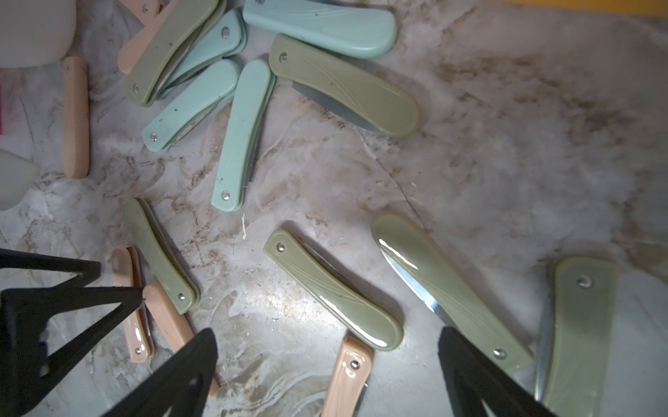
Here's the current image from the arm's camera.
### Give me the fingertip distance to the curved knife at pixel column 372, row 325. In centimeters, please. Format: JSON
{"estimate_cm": 5.0}

